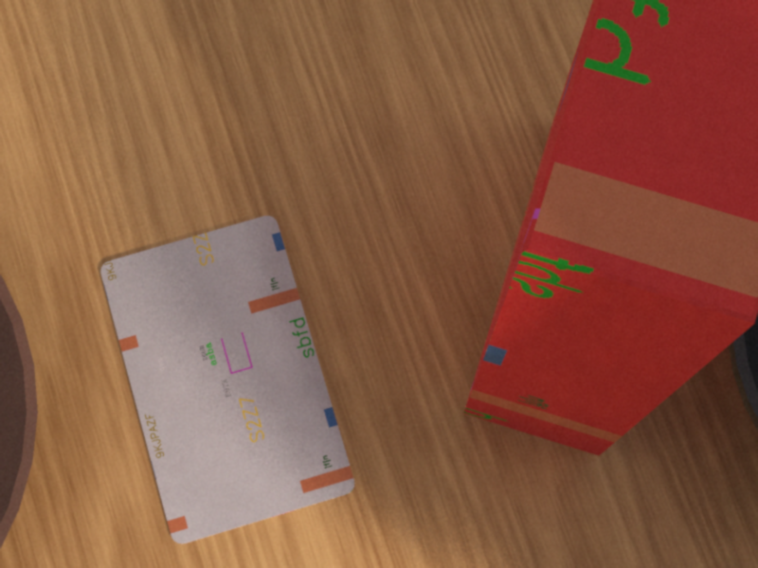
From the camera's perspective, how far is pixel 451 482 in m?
0.426

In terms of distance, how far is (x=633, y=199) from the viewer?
0.833 feet

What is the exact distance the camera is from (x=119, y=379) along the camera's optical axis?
43.3 cm

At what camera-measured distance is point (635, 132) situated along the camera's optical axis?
10.11 inches

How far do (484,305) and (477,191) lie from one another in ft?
0.114

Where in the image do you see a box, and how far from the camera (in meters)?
(632,225), 0.253 meters

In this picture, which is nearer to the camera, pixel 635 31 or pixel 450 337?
pixel 635 31

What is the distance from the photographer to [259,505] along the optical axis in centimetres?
42.4

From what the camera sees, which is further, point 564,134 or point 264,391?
point 264,391

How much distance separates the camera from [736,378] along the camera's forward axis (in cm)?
39.3

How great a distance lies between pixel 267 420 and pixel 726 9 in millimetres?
211

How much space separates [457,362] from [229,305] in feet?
0.225

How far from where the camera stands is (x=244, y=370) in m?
0.433

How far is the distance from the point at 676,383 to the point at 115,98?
216mm

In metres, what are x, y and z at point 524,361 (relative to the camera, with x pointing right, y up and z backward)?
(0.033, -0.017, -0.335)

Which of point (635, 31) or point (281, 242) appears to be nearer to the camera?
point (635, 31)

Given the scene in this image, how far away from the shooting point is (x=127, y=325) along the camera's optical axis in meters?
0.436

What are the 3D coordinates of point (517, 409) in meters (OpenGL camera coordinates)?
(0.037, -0.033, -0.396)
